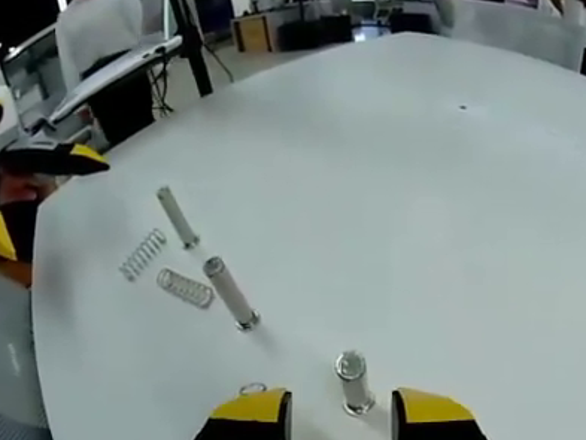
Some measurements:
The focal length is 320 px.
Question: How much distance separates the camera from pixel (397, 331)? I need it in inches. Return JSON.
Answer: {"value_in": 6.7}

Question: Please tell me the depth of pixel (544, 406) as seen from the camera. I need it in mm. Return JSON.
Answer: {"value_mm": 107}

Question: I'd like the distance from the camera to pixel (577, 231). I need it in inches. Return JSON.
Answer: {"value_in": 7.4}

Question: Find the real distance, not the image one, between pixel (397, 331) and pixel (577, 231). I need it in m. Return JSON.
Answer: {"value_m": 0.190}

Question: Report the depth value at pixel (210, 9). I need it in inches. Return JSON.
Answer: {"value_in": 168.2}

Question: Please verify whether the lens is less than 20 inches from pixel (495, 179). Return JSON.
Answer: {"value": true}

